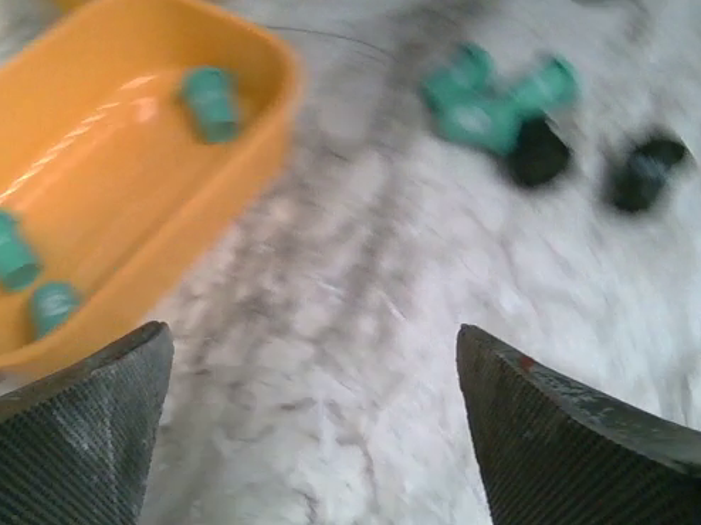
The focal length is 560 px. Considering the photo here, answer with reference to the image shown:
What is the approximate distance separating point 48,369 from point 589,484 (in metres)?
0.251

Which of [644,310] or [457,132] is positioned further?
[457,132]

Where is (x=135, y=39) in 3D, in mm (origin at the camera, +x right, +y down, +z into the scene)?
(-146, -151, 367)

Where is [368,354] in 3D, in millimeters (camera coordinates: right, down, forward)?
(9, 49, 298)

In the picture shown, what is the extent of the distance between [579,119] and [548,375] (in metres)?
0.320

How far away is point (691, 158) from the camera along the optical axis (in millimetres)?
365

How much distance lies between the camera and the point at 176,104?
38.1 centimetres

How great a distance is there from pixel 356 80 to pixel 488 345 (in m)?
0.314

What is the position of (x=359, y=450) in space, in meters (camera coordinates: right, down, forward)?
(0.004, 0.093, 0.273)

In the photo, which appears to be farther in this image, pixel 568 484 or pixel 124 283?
pixel 124 283

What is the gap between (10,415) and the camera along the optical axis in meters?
0.082

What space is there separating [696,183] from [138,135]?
35.9 centimetres

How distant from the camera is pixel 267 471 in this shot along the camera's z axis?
0.876 ft

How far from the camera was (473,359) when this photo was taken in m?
0.136

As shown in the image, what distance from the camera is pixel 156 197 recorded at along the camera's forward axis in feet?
1.127

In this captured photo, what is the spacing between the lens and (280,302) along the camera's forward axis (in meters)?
0.313

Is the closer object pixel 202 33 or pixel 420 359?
pixel 420 359

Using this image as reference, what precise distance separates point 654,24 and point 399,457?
14.76 inches

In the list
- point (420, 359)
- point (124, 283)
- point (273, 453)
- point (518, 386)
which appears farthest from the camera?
point (420, 359)

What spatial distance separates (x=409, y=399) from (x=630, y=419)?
20.5cm

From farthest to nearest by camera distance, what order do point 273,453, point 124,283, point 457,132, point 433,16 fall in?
1. point 433,16
2. point 457,132
3. point 273,453
4. point 124,283

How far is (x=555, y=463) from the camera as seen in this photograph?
0.291 feet

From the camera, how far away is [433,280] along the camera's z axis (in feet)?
1.051
